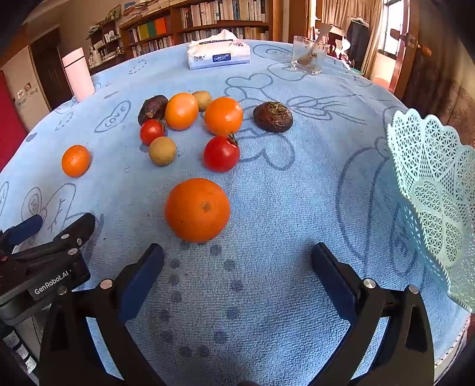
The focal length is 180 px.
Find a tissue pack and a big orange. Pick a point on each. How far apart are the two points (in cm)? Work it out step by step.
Tissue pack: at (223, 48), depth: about 27.3 cm
Big orange: at (196, 205), depth: about 9.5 cm
Offset in the image plane: about 29.1 cm
Depth offset = 27.3 - 9.5 = 17.8 cm
Distance = sqrt(offset in the image plane^2 + depth offset^2) = sqrt(29.1^2 + 17.8^2) = 34.1 cm
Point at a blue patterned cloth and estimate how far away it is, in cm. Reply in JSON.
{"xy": [234, 307], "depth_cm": 8.5}
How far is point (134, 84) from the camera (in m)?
0.287
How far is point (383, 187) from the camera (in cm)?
12.9
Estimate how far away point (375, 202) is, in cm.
12.1
